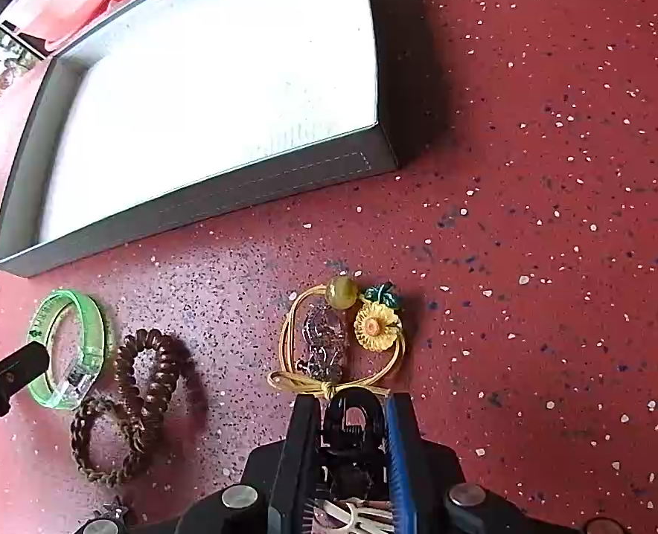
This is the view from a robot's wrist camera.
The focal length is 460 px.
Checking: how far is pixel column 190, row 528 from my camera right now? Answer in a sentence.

Pixel column 190, row 528 sits 0.063 m from the camera.

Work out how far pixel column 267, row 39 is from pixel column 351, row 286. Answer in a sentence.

Pixel column 267, row 39 and pixel column 351, row 286 sit about 0.180 m from each other.

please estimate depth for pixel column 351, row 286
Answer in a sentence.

The camera is separated from pixel column 351, row 286 by 0.183 m.

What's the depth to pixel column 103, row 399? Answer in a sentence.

In camera coordinates, pixel column 103, row 399 has a depth of 0.227 m.

